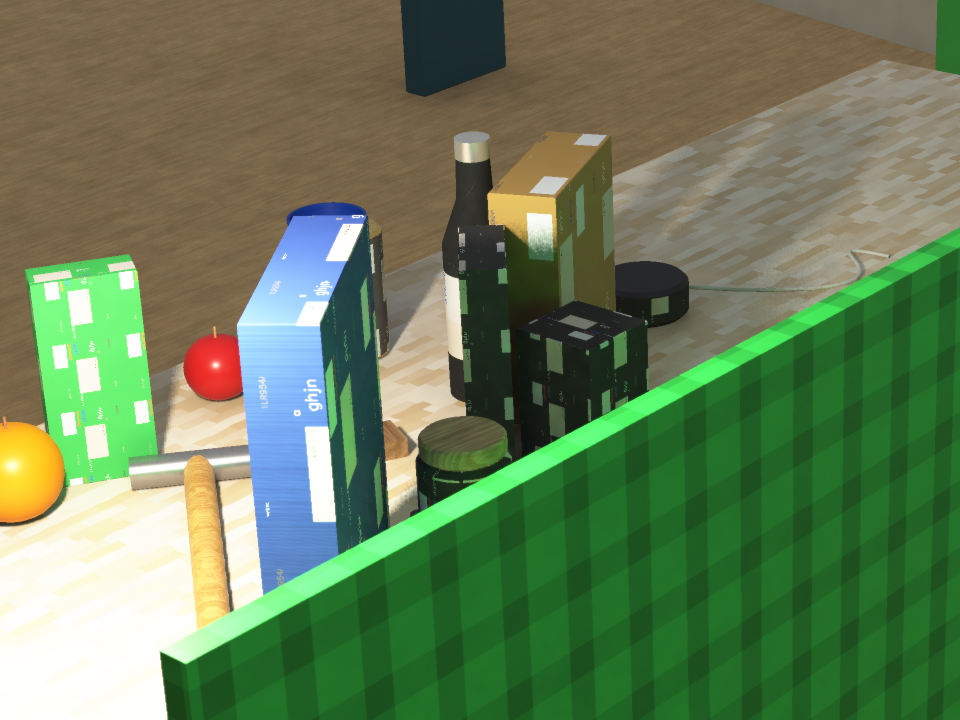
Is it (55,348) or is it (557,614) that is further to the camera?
(55,348)

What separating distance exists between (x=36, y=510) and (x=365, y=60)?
12.861 feet

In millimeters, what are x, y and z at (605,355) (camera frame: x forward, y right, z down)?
(1929, 98, -4)

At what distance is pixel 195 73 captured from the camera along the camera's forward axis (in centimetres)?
574.2

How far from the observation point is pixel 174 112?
5.482 metres

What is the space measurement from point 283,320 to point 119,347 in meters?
0.448

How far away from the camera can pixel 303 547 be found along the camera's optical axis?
162.1cm

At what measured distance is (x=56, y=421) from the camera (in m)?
1.987

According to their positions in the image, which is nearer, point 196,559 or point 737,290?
point 196,559

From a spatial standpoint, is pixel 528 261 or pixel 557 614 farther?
pixel 528 261

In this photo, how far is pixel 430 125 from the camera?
17.433ft

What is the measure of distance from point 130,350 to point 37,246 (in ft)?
9.338

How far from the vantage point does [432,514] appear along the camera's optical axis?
1.327 meters

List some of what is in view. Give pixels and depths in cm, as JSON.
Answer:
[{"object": "hammer", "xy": [199, 513], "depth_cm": 190.2}]

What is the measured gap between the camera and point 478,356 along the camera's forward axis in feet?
6.386

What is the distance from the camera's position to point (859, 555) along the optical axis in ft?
5.394

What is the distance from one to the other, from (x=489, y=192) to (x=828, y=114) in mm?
877

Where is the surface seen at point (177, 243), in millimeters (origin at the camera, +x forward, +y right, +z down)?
(4740, -581, -224)
